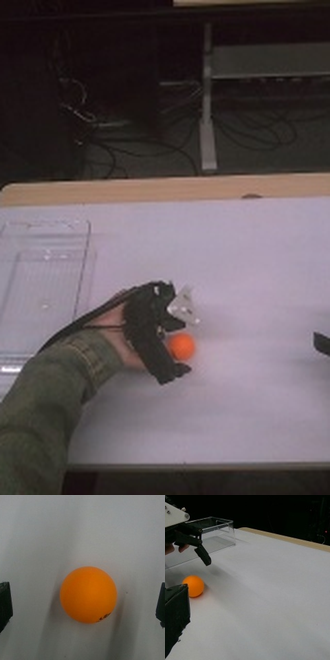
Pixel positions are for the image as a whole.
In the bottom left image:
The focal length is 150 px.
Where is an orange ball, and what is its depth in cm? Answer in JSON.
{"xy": [89, 595], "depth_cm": 9.5}
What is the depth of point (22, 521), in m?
0.155
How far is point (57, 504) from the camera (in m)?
0.153
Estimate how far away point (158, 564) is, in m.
0.127
